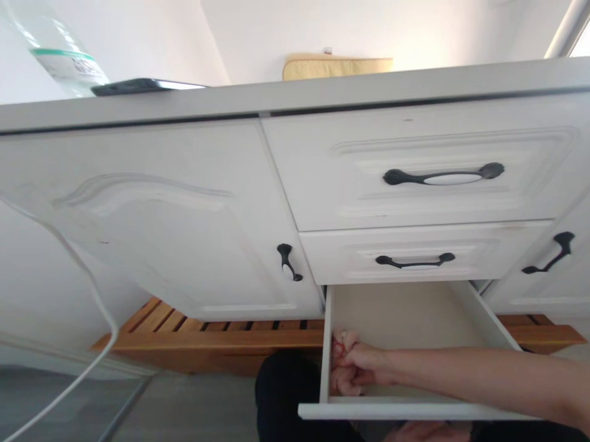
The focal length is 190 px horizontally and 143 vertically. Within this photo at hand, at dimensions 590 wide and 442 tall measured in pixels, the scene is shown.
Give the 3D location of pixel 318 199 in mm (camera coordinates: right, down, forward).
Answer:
(34, -39, 265)

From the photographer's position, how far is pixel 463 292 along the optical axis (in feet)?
1.360

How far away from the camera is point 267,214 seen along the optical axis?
0.982 ft

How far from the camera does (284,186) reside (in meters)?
0.256

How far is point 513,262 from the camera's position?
0.938 feet

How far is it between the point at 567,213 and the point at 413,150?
0.283 m

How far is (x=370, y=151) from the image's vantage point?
19.7 centimetres

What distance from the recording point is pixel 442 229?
25.5cm

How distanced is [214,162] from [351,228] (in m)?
0.215

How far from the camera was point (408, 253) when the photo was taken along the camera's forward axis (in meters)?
0.311

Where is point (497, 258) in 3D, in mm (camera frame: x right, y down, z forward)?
(371, 93, 282)

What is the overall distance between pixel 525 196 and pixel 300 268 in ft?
1.289

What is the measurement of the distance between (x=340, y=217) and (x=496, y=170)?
20.4 centimetres

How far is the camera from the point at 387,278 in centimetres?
39.2

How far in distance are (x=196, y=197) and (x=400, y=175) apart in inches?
10.59

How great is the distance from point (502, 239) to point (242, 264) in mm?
474

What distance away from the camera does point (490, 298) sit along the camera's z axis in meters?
0.385

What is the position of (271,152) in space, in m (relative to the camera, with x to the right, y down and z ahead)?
(-0.024, -0.104, 0.224)
